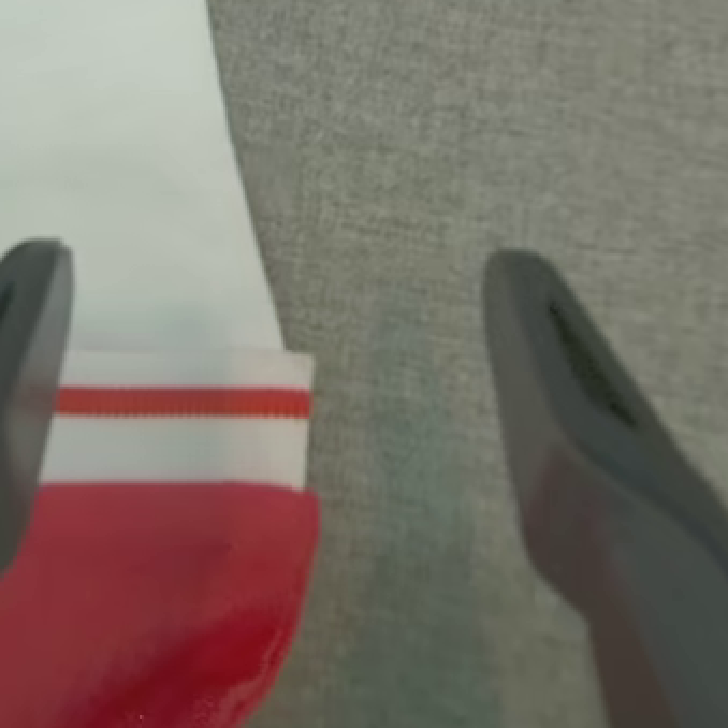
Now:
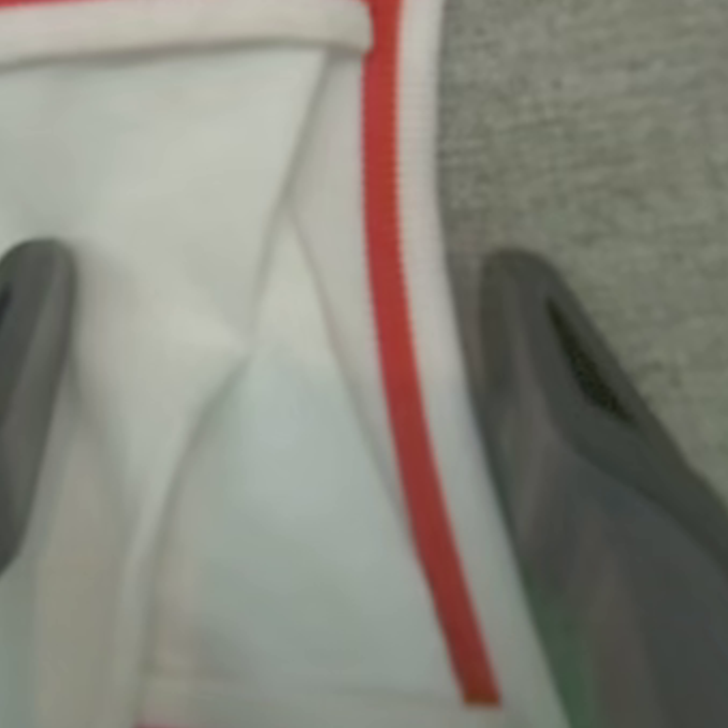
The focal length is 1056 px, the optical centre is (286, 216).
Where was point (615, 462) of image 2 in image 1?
on the gripper
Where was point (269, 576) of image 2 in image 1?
out of view
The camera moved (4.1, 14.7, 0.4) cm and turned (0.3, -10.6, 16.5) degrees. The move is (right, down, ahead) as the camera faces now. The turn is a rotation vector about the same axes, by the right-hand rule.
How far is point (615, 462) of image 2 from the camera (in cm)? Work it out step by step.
Match in image 1: it moves with the camera, so can't triangulate
Depth ≈ 7.8 cm
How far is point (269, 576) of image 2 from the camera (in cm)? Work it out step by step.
Match in image 1: out of view, so can't triangulate
Depth ≈ 9.7 cm
